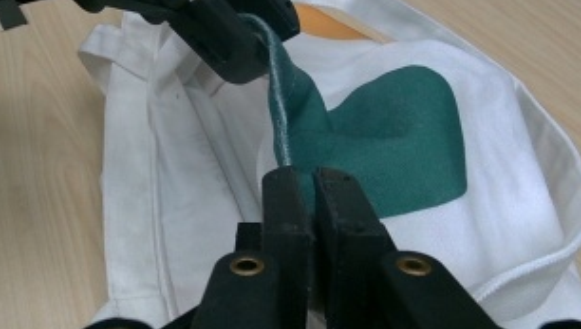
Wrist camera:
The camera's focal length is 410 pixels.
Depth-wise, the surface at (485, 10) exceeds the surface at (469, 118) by 21.9 centimeters.
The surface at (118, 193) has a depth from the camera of 23.1 centimeters.
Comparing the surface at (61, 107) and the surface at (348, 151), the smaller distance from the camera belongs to the surface at (348, 151).
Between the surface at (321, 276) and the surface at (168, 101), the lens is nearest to the surface at (321, 276).
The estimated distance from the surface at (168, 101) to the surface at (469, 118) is 18.6 centimeters.
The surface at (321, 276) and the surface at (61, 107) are 28.6 centimeters apart.
